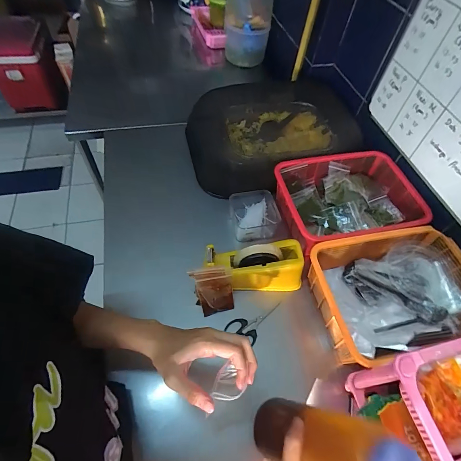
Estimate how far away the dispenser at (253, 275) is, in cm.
57.2
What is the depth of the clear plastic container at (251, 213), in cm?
68.3
